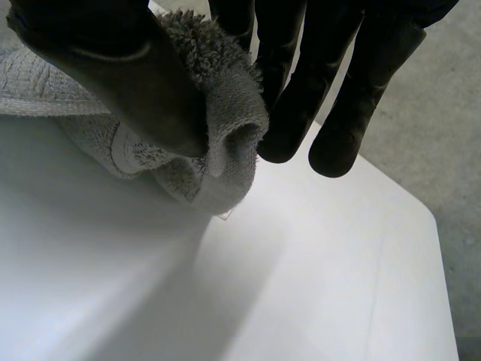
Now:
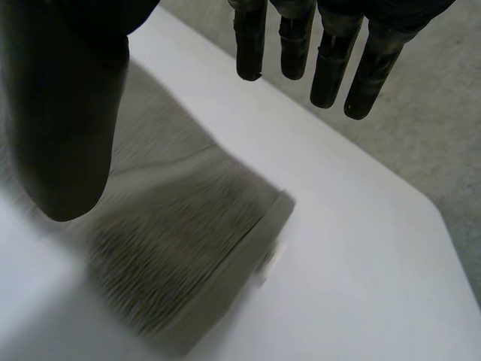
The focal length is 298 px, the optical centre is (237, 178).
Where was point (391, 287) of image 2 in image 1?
[364, 275]
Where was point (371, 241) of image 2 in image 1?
[354, 239]
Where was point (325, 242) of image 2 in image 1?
[312, 237]
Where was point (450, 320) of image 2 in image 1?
[414, 305]
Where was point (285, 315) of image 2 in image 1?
[271, 282]
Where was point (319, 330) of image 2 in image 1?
[295, 295]
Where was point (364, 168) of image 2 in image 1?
[364, 177]
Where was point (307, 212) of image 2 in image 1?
[300, 213]
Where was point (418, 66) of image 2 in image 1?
[417, 89]
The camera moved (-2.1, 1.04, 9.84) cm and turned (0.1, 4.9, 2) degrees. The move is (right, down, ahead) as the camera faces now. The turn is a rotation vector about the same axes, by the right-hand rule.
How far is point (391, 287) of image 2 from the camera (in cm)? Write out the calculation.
In image 1: (364, 275)
Lens distortion: small
Corrected for the turn = (364, 275) rotated by (-0.1, -4.9, -2) degrees = (338, 269)
Disparity in x = 338 - 391 = -53 px
Pixels from centre = 338 - 237 = 101 px
Depth = (focal length · move right - pixels from centre · move ahead) / disparity = (298 · (-2.1) - 101 · 9.84) / (-53) = (-625.8 - 993.84) / (-53) = -1619.64 / (-53) = 30.6 cm
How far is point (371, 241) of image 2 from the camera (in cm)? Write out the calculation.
In image 1: (354, 239)
Lens distortion: small
Corrected for the turn = (354, 239) rotated by (-0.1, -4.9, -2) degrees = (327, 234)
Disparity in x = 327 - 371 = -44 px
Pixels from centre = 327 - 237 = 90 px
Depth = (focal length · move right - pixels from centre · move ahead) / disparity = (298 · (-2.1) - 90 · 9.84) / (-44) = (-625.8 - 885.6) / (-44) = -1511.4 / (-44) = 34.4 cm
